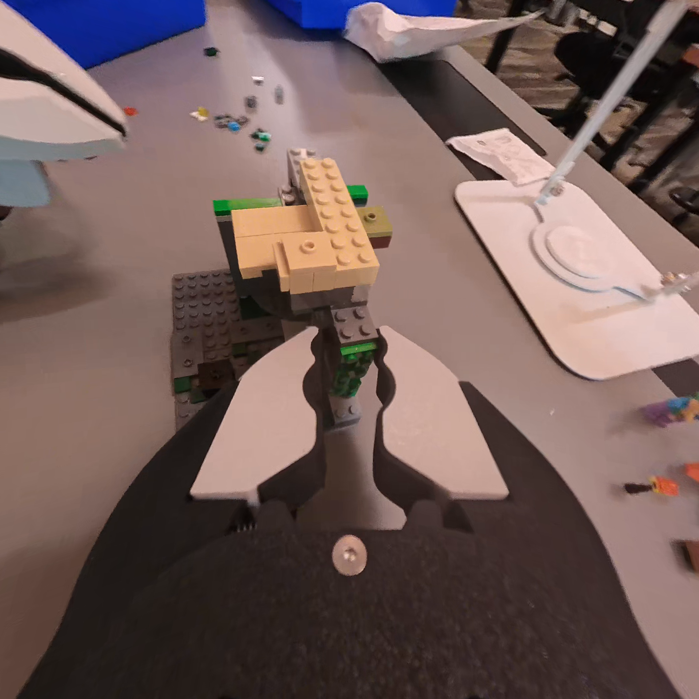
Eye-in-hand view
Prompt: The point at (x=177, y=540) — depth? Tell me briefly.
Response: It's roughly 0.055 m from the lens.

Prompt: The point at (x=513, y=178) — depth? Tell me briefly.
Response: Its depth is about 0.315 m.

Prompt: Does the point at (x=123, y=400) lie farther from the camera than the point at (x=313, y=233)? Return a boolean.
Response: true

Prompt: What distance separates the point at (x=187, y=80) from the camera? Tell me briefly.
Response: Estimated at 0.325 m.

